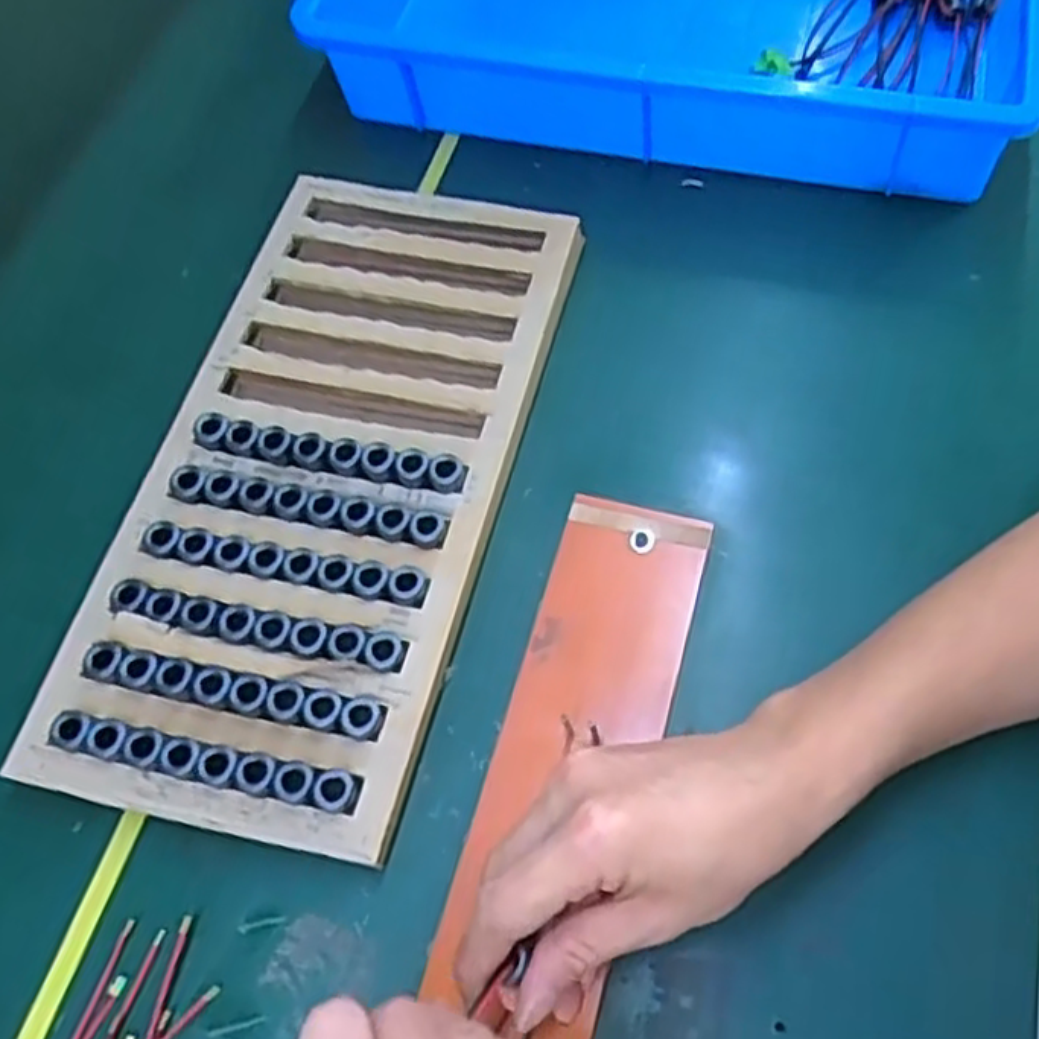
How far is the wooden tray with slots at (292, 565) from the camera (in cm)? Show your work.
Opposite edges: (397, 190), (188, 827)
Actual size ≈ 34.5 cm
Apparent size = √((397 − 188)² + (827 − 190)²) = 670 px
Focal length ≈ 950 px
Distance = focal length × actual size ÷ apparent size = 950 × 34.5 ÷ 670 = 48.9 cm
